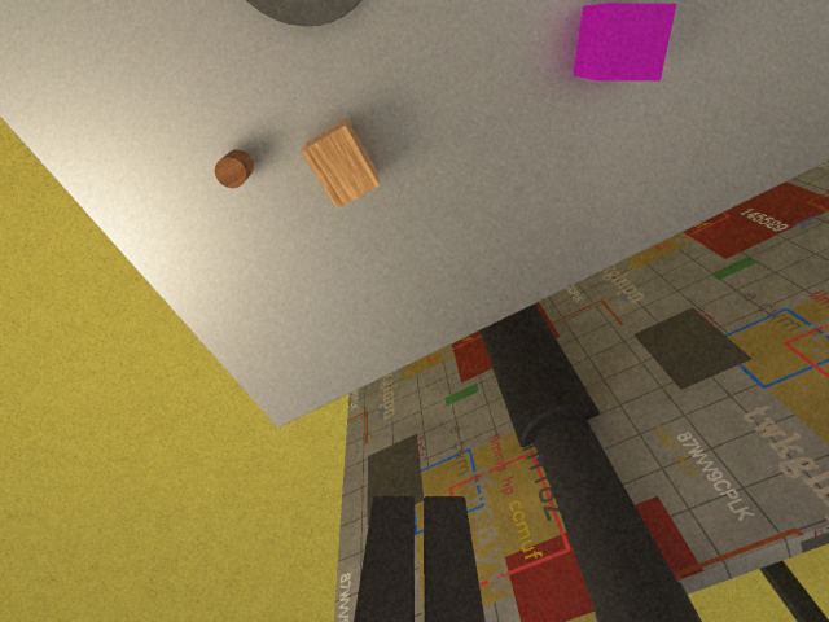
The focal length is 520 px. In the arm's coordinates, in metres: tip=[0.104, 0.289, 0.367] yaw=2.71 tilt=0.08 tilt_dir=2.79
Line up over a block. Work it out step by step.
Block: pixel (341, 163)
Where the gripper would land: (385, 153)
Error right in the picture ≈ -0.031 m
Error up in the picture ≈ 0.001 m
Picture right, in the arm's axes = (cos(yaw), sin(yaw)) = (cos(2.71), sin(2.71)) = (-0.908, 0.418)
Picture up, in the arm's axes = (-sin(yaw), cos(yaw)) = (-0.418, -0.908)
Move = error right × picture right + error up × picture up = -0.031 × (-0.908, 0.418) + 0.001 × (-0.418, -0.908) = (0.028, -0.014) m
New position = tip + move = (0.104, 0.289) + (0.028, -0.014) = (0.132, 0.275) m
Length of the move = √(0.028² + (-0.014)²) = 0.031 m
Already lined up (within 0.02 m)? 0.031 ≥ 0.02, so no
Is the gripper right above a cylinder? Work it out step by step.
Cylinder: pixel (233, 169)
Where the gripper would land: (385, 153)
Error right in the picture ≈ -0.107 m
Error up in the picture ≈ -0.003 m
Picture right, in the arm's axes = (cos(yaw), sin(yaw)) = (cos(2.71), sin(2.71)) = (-0.908, 0.418)
Picture up, in the arm's axes = (-sin(yaw), cos(yaw)) = (-0.418, -0.908)
Move = error right × picture right + error up × picture up = -0.107 × (-0.908, 0.418) + (-0.003) × (-0.418, -0.908) = (0.098, -0.042) m
New position = tip + move = (0.104, 0.289) + (0.098, -0.042) = (0.202, 0.247) m
Length of the move = √(0.098² + (-0.042)²) = 0.107 m
Lined up (within 0.02 m)? 0.107 ≥ 0.02, so no
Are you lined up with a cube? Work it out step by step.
Cube: pixel (623, 40)
Where the gripper would land: (385, 153)
Error right in the picture ≈ 0.151 m
Error up in the picture ≈ 0.075 m
Picture right, in the arm's axes = (cos(yaw), sin(yaw)) = (cos(2.71), sin(2.71)) = (-0.908, 0.418)
Picture up, in the arm's axes = (-sin(yaw), cos(yaw)) = (-0.418, -0.908)
Move = error right × picture right + error up × picture up = 0.151 × (-0.908, 0.418) + 0.075 × (-0.418, -0.908) = (-0.168, -0.005) m
New position = tip + move = (0.104, 0.289) + (-0.168, -0.005) = (-0.064, 0.284) m
Length of the move = √((-0.168)² + (-0.005)²) = 0.168 m
Lined up (within 0.02 m)? 0.168 ≥ 0.02, so no
